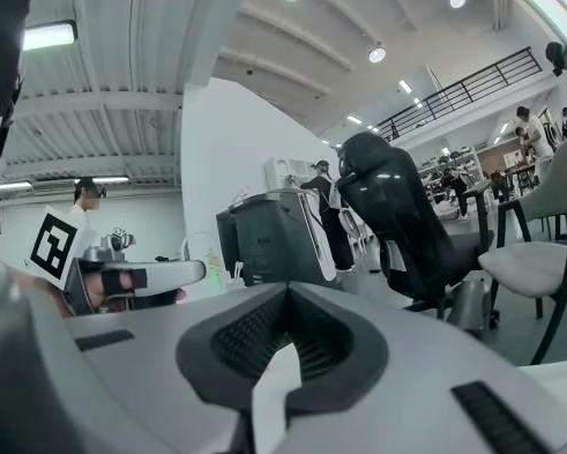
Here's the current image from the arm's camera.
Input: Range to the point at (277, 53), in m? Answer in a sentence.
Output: The depth is 3.78 m.
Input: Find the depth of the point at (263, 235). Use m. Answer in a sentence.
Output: The camera is 1.22 m from the point at (263, 235).
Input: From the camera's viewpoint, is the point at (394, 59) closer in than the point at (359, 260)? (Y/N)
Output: N.
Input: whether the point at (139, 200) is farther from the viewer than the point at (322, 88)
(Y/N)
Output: N.
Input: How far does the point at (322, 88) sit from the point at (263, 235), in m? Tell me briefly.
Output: Roughly 7.00 m.
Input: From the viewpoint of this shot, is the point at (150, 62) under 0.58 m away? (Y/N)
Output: N.
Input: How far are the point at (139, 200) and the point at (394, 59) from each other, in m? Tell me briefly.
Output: Best guess: 8.52 m.
